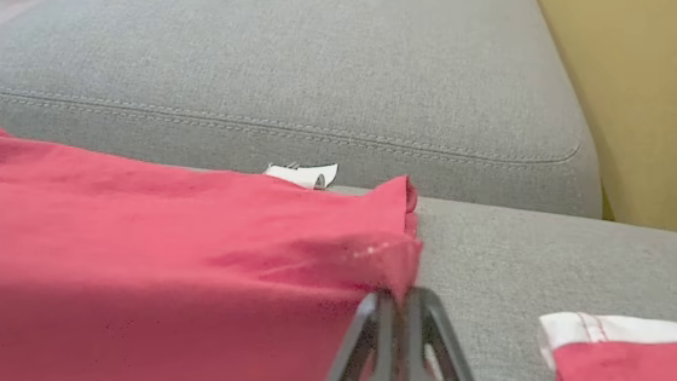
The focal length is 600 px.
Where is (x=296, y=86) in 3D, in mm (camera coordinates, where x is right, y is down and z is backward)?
(-30, -77, -467)

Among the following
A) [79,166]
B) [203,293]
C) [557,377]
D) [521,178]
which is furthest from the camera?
[521,178]

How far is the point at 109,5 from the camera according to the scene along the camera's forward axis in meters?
0.565

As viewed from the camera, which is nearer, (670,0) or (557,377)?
(557,377)

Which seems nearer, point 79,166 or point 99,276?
point 99,276

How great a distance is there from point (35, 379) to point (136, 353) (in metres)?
0.027

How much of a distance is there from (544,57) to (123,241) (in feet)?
1.611

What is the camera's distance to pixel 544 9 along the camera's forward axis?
3.053 ft

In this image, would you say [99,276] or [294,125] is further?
[294,125]

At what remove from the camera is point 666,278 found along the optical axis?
260 millimetres

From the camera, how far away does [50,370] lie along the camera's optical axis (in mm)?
173

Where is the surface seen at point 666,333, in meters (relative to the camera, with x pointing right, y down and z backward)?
(0.095, 0.041, -0.161)

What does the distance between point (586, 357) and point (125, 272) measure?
0.488ft

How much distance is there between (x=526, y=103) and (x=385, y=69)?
0.118 metres

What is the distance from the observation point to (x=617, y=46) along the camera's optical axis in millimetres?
573

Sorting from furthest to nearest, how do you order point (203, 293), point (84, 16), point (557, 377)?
point (84, 16) > point (203, 293) > point (557, 377)

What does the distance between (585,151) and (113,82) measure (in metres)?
0.365

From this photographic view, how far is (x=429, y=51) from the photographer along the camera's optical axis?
1.736ft

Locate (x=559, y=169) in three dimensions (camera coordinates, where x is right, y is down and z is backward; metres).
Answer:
(0.166, -0.016, -0.441)

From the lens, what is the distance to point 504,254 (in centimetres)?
26.0

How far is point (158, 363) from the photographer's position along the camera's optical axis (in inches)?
6.93

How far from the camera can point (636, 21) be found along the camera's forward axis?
1.786ft

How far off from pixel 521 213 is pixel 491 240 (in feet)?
0.176
